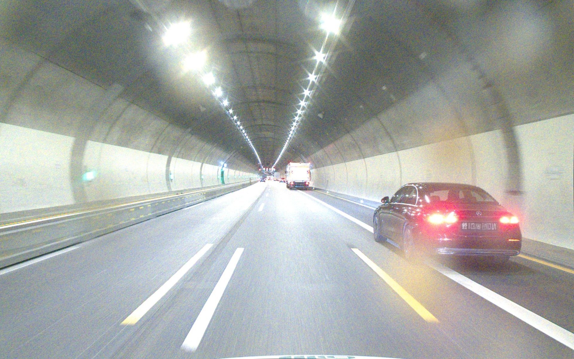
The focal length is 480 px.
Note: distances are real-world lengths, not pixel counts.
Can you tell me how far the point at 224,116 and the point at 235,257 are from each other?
40.8m

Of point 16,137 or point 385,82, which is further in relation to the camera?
point 385,82

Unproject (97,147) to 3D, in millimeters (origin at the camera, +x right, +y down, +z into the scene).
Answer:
(-10465, -1513, 26058)

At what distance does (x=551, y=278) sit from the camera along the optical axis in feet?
25.2

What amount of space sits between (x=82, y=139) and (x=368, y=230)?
16031 millimetres

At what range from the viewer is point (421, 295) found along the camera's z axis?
6.41 m

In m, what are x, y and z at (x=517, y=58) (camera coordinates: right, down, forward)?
(5.66, -2.81, 12.10)

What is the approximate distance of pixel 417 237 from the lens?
881cm

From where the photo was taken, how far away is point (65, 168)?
22404mm

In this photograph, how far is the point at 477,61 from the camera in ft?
45.6

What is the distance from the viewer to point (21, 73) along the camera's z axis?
53.2 ft

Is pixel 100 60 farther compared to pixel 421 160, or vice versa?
pixel 421 160

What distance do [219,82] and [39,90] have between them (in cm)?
1636

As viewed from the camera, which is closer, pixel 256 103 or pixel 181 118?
pixel 181 118

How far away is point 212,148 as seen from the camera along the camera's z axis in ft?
210

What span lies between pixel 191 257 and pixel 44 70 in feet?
38.4

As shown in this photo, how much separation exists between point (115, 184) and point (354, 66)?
629 inches

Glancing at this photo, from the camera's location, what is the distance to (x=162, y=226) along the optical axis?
1480 cm

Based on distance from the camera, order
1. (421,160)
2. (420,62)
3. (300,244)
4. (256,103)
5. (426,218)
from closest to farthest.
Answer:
(426,218) → (300,244) → (420,62) → (421,160) → (256,103)

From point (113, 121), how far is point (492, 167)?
19.7 metres

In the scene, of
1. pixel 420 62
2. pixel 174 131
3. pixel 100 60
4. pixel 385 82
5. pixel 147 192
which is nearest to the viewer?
pixel 420 62

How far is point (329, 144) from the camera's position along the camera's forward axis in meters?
50.7

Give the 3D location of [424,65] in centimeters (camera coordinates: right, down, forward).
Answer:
(471, -374, 1709)
